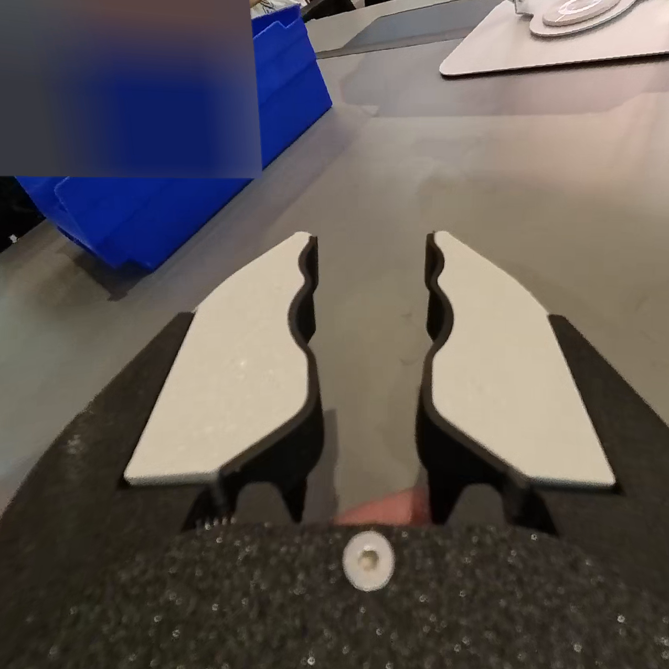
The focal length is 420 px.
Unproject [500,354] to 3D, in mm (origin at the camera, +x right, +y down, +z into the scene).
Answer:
(33, 3, 82)

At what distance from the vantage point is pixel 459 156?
0.930 feet

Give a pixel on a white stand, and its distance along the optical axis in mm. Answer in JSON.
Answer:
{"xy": [595, 27], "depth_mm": 291}

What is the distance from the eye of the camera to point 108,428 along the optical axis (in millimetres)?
75

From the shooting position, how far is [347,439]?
0.200m

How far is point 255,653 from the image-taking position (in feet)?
0.161

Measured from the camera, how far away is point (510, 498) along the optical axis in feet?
0.216

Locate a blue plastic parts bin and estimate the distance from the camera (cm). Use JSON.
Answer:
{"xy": [289, 86], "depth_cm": 39.9}

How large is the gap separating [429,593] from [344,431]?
6.04 inches

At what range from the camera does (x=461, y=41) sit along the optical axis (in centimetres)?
40.0

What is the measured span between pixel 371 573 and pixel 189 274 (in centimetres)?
33.8

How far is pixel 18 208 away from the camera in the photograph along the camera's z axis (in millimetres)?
810

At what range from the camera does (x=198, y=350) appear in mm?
87

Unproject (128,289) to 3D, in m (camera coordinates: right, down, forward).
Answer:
(-0.181, -0.045, 0.397)

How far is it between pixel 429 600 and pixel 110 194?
0.370 metres
